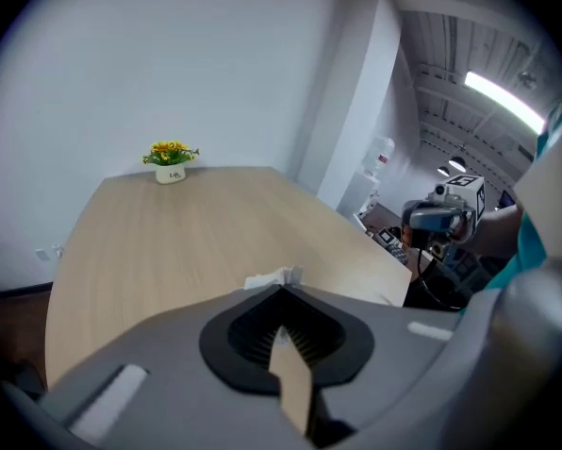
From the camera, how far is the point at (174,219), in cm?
Close to 36 centimeters.

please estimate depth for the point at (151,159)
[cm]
The point at (151,159) sits about 41 centimeters away.

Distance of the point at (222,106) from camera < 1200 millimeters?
yes

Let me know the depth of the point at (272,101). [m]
The point at (272,101) sits about 0.68 meters away.

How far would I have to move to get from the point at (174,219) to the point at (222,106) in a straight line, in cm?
Best guess: 62 centimeters.

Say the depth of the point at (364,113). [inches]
Around 34 inches.

